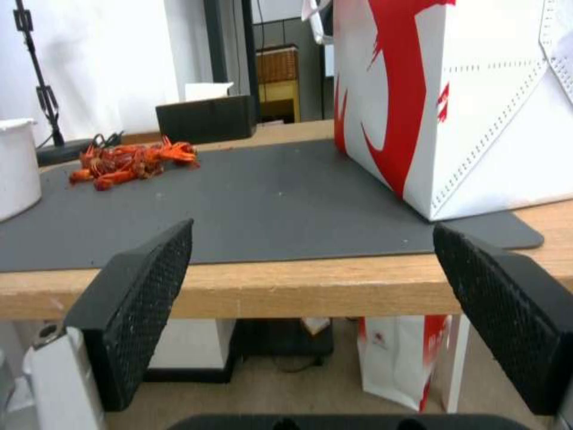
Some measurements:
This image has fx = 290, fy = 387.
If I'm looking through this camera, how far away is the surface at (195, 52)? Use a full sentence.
Seen from the camera, the surface at (195, 52) lies at a depth of 0.970 m.

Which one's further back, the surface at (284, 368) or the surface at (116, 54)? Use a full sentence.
Comparing the surface at (284, 368) with the surface at (116, 54), the object at greater depth is the surface at (284, 368).

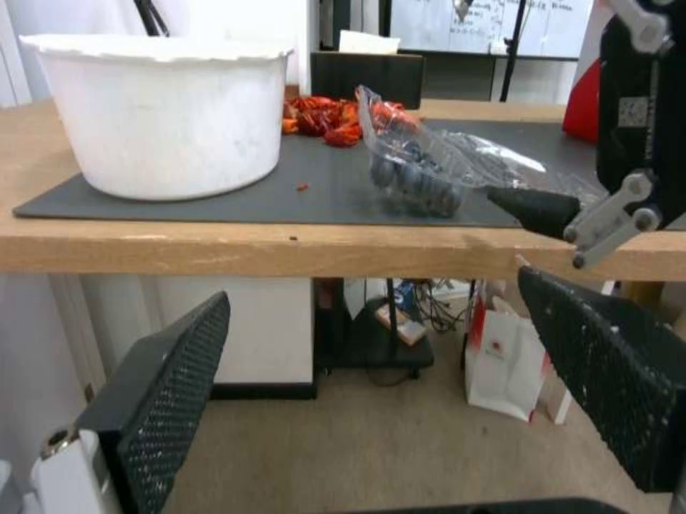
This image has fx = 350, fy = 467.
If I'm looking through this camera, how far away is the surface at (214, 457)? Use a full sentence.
Seen from the camera, the surface at (214, 457) lies at a depth of 1.013 m.

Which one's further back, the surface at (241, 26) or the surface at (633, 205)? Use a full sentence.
Comparing the surface at (241, 26) with the surface at (633, 205), the object at greater depth is the surface at (241, 26).

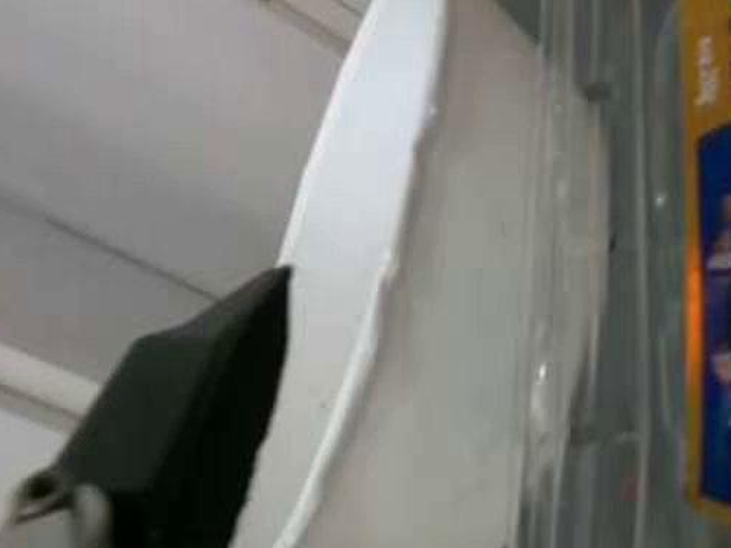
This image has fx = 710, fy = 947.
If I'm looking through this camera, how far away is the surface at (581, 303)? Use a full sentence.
Seen from the camera, the surface at (581, 303) lies at a depth of 0.252 m.

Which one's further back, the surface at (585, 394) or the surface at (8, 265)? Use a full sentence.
Comparing the surface at (585, 394) with the surface at (8, 265), the object at greater depth is the surface at (8, 265).

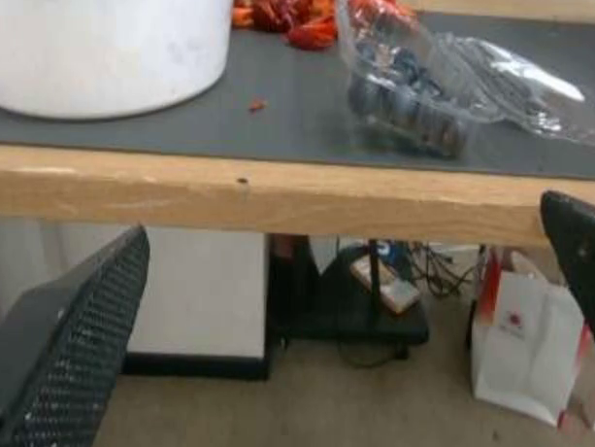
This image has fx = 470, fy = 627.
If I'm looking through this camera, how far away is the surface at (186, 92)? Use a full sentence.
Seen from the camera, the surface at (186, 92) lies at a depth of 0.330 m.

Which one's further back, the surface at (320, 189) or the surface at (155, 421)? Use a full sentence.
Comparing the surface at (320, 189) with the surface at (155, 421), the object at greater depth is the surface at (155, 421).

